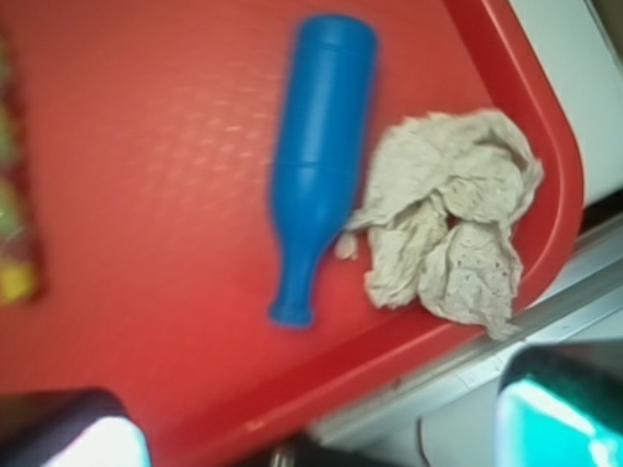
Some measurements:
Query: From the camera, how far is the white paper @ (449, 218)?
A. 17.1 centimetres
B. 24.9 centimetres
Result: A
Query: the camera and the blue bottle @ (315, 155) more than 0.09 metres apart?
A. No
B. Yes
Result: B
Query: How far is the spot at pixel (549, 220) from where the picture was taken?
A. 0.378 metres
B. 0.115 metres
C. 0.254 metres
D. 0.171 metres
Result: D
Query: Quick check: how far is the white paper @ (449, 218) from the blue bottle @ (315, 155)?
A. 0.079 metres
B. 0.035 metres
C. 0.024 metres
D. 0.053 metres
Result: D
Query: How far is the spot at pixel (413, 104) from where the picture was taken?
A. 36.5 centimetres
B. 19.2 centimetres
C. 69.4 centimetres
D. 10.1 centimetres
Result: B
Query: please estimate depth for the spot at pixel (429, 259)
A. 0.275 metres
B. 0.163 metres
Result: B
